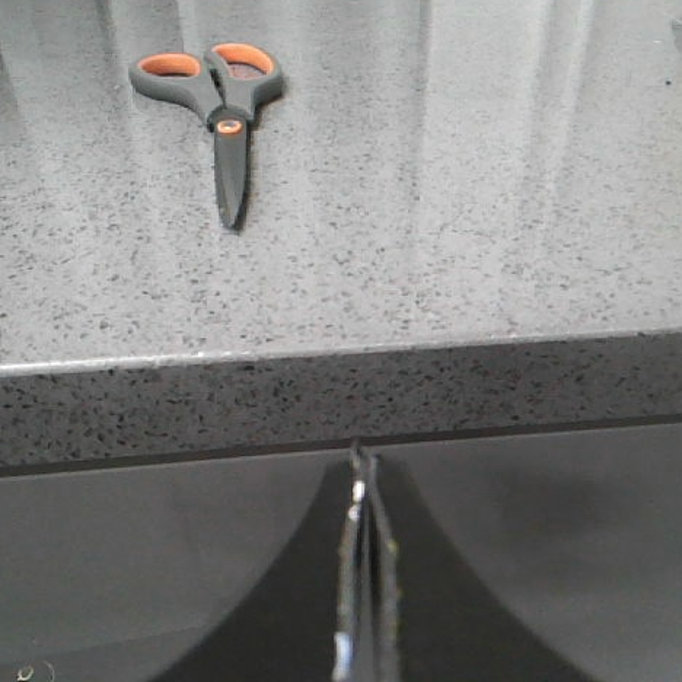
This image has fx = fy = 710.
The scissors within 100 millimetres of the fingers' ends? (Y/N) N
